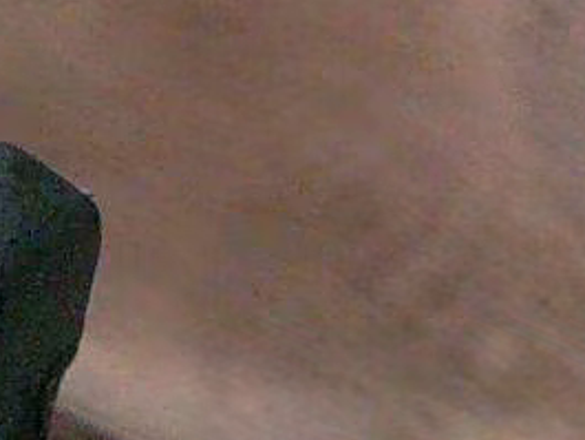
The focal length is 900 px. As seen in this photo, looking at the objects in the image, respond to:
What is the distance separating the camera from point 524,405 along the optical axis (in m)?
0.409

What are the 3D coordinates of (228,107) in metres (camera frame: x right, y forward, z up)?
(-0.035, 0.487, 0.061)

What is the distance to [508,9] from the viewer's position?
1.959ft

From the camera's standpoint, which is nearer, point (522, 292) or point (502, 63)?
point (522, 292)

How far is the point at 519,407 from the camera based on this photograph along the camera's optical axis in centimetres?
40.9

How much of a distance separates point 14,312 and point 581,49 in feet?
1.843

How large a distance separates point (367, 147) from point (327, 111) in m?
0.032

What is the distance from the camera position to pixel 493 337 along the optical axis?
0.422 m

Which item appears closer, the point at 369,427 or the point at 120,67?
the point at 369,427

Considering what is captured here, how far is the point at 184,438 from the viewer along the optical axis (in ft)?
1.345

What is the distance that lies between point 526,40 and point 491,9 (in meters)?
0.036

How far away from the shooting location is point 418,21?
1.848 ft

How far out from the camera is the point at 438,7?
58.1 cm

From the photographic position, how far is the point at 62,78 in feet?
1.647

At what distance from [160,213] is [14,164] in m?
0.359

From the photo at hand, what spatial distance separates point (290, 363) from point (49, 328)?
0.328 m

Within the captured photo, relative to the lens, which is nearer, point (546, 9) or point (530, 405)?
point (530, 405)

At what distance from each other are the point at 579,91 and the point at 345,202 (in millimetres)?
193

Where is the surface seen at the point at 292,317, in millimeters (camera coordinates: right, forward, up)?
(0, 419, -44)

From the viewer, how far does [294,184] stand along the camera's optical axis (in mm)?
456

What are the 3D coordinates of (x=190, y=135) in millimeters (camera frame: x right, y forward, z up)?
(-53, 473, 44)
